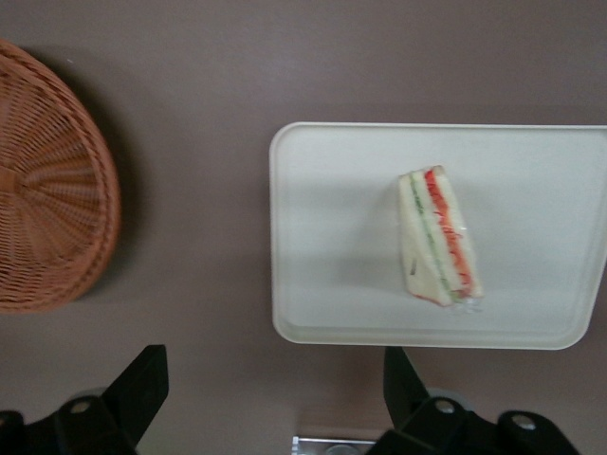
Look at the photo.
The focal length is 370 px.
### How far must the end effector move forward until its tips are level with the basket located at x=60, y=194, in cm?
25.9 cm

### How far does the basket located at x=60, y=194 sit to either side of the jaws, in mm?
261 mm left

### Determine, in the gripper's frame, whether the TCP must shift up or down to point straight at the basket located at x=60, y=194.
up

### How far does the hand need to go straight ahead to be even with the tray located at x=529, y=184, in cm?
24.6 cm

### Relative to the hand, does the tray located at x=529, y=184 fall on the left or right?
right

